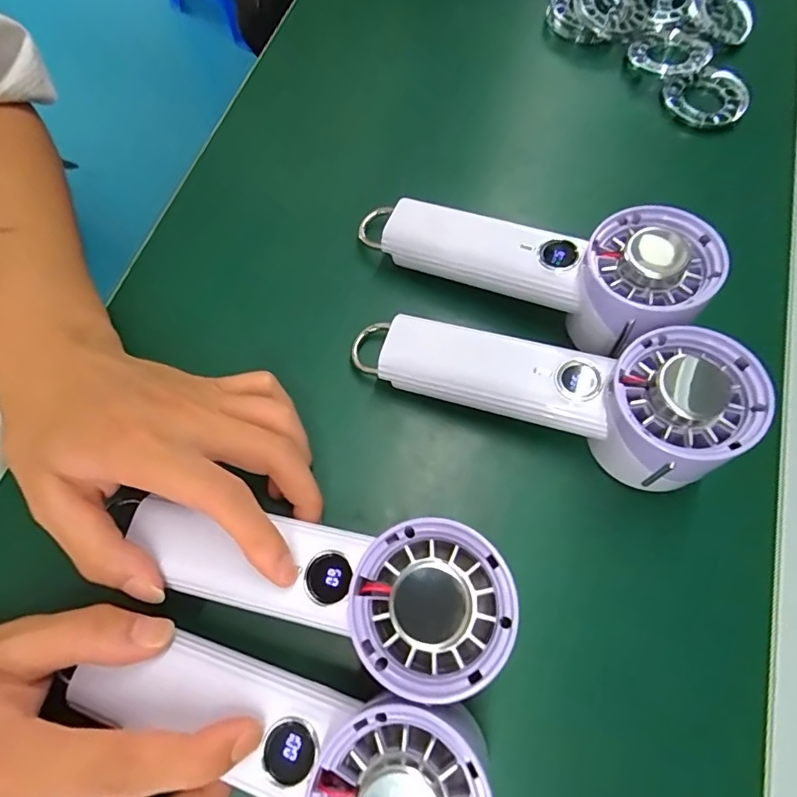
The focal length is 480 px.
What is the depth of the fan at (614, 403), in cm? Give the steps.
Endpoints: (353, 367), (772, 385)
Physical span ≈ 21.9 cm
Span in the image = √((772 - 353)² + (385 - 367)²) = 419 px
Depth = focal length · physical span / span in the image = 480 · 21.9 / 419 = 25.1 cm
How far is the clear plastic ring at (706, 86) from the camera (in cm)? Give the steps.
Endpoints: (660, 98), (750, 98)
Physical span ≈ 6.6 cm
Span in the image = 750 - 660 = 90 px
Depth = focal length · physical span / span in the image = 480 · 6.6 / 90 = 35.2 cm
